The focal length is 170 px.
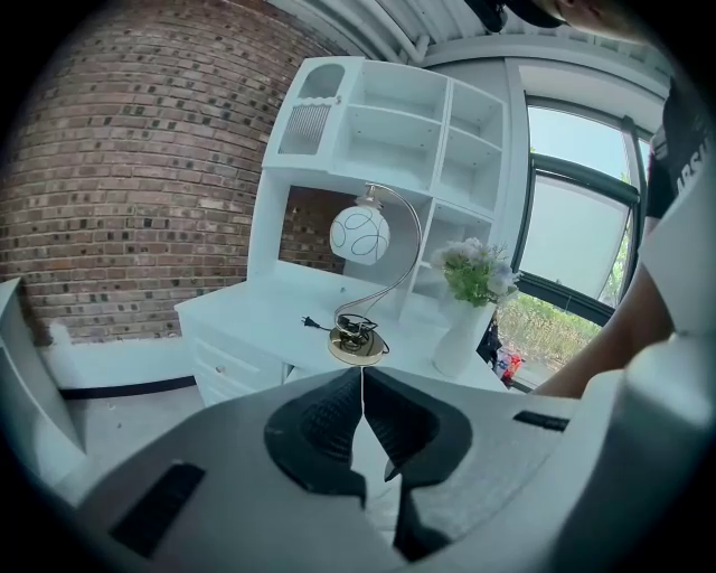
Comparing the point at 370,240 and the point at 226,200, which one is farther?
the point at 226,200

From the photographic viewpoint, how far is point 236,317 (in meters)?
0.429

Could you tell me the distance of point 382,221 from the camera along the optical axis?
0.331 meters

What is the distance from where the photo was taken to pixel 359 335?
17.24 inches

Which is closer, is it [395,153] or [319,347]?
[319,347]

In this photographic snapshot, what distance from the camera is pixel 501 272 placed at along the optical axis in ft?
0.881

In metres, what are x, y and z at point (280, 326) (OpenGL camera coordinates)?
(-0.231, -0.119, -0.455)

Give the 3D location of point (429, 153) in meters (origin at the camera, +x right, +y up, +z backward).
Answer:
(0.318, 0.609, -0.636)

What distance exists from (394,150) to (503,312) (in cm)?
292.7

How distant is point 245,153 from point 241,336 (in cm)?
92.6

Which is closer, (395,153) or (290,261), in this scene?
(395,153)

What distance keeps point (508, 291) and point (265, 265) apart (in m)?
0.957

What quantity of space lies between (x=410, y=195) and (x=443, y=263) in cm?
38.7

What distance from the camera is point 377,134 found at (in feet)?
2.206

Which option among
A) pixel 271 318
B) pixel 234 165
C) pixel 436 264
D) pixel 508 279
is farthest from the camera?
pixel 234 165

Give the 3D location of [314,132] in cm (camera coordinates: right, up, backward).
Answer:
(-17.9, 60.6, -52.4)

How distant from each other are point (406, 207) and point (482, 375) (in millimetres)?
802

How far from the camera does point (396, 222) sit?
0.865m

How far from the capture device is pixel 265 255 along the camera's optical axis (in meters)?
0.784

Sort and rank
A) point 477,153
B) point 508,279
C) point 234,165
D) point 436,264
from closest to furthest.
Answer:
1. point 508,279
2. point 436,264
3. point 477,153
4. point 234,165

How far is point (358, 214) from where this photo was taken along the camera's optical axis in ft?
1.035

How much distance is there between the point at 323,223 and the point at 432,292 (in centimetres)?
87.7

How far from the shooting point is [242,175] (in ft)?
2.276
